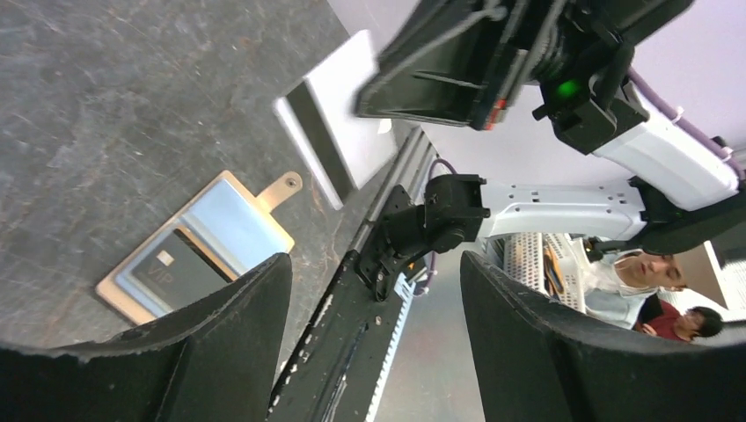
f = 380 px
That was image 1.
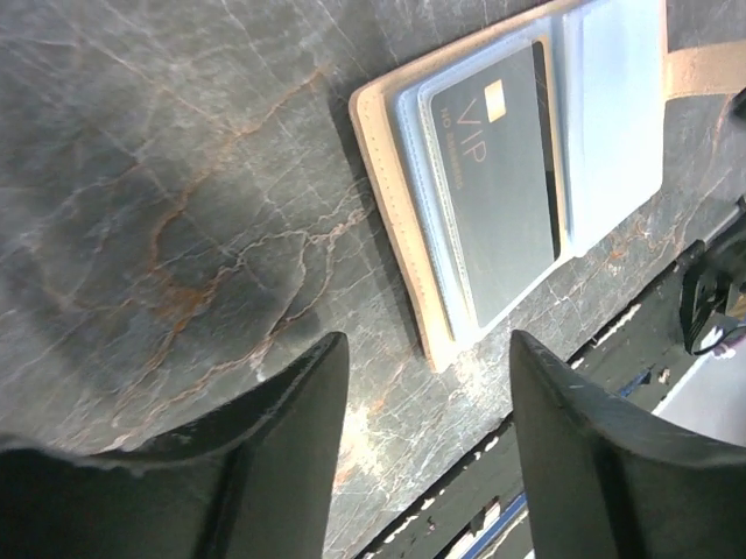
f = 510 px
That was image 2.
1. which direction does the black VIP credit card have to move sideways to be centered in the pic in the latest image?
Left.
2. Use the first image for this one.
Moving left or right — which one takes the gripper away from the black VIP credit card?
Right.
